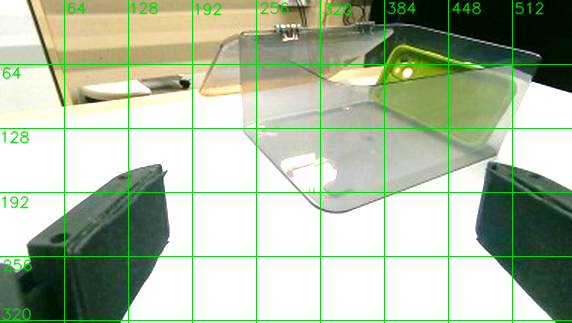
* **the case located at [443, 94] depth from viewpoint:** 231 millimetres
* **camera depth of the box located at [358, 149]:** 217 millimetres
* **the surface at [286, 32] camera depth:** 333 millimetres
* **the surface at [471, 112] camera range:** 262 millimetres
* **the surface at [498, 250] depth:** 87 millimetres
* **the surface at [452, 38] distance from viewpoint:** 351 millimetres
